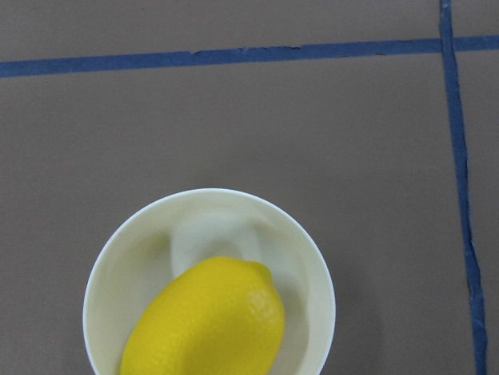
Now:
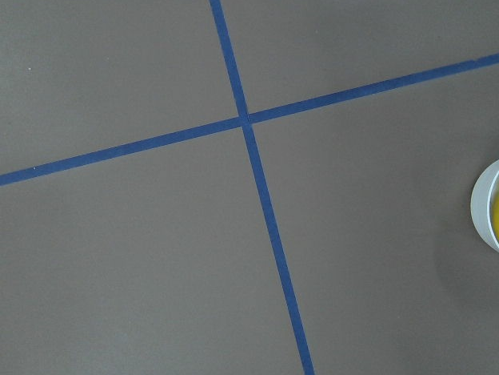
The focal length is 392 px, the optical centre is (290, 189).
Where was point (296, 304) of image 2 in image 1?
out of view
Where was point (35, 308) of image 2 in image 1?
out of view
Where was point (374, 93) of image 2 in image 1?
[21, 77]
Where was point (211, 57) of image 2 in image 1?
out of view
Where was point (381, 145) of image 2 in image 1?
[13, 156]
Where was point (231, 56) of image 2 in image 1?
out of view
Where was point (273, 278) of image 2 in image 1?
out of view
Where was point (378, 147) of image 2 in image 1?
[7, 159]
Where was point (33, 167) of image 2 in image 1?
out of view
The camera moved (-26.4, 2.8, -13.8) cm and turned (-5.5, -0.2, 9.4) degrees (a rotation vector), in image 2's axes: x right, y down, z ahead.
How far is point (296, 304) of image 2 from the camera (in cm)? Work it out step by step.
In image 1: out of view, so can't triangulate
Estimated depth ≈ 37.6 cm
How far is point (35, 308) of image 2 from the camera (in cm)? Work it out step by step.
In image 1: out of view, so can't triangulate
Estimated depth ≈ 36.7 cm
